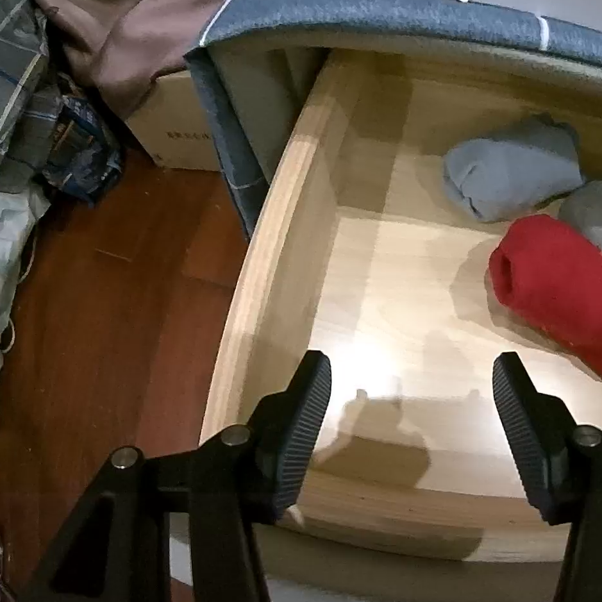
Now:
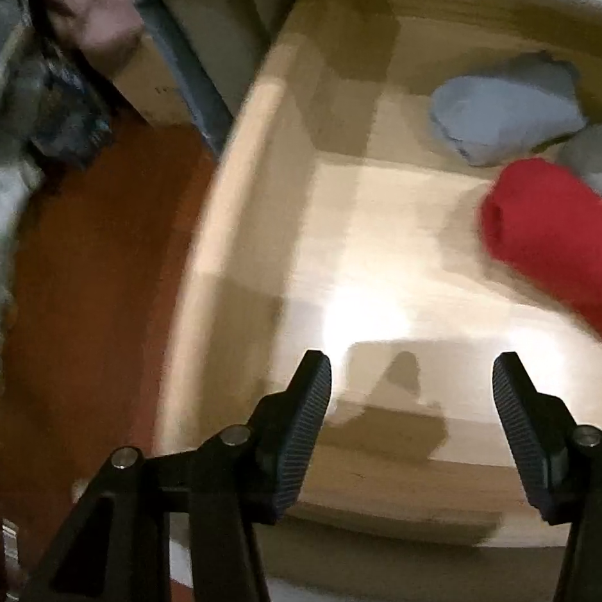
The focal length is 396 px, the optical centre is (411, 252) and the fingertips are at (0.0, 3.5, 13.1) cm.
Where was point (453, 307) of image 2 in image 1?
[464, 352]
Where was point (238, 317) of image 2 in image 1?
[268, 358]
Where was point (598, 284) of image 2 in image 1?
[597, 327]
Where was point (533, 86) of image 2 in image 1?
[538, 148]
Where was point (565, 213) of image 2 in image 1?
[567, 263]
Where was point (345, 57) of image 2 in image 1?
[365, 117]
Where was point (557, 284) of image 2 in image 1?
[560, 329]
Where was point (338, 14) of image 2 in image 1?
[359, 77]
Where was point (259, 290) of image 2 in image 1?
[286, 332]
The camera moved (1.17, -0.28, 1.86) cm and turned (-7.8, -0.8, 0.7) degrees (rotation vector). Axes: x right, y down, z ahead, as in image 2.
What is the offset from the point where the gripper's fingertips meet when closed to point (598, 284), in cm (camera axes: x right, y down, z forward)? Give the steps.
Same point in image 1: (597, 327)
Lens distortion: too large to triangulate
Depth ≈ 15.9 cm
Right of the camera ≈ 8.2 cm
Down from the camera ≈ 1.4 cm
Offset = (right, down, depth) - fingertips = (8.2, 1.4, 15.9) - (0.0, 3.5, 13.1) = (8.2, -2.1, 2.8) cm
Would the fingertips close on that exact spot? no
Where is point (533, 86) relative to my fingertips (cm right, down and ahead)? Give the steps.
Same point in image 1: (538, 148)
Lens distortion: too large to triangulate
Depth ≈ 19.6 cm
Right of the camera ≈ 6.7 cm
Down from the camera ≈ -9.1 cm
Offset = (right, down, depth) - fingertips = (6.7, -9.1, 19.6) - (0.0, 3.5, 13.1) = (6.7, -12.6, 6.5) cm
Would the fingertips close on that exact spot? no
